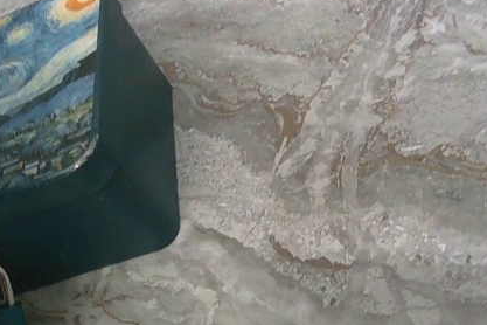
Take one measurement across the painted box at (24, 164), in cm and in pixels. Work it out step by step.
Physical span ≈ 14.7 cm
Endpoints: (16, 10), (32, 288)
Span in the image = √((32 - 16)² + (288 - 10)²) = 278 px
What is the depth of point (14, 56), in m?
0.219
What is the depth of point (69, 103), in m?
0.186
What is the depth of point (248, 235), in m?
0.216
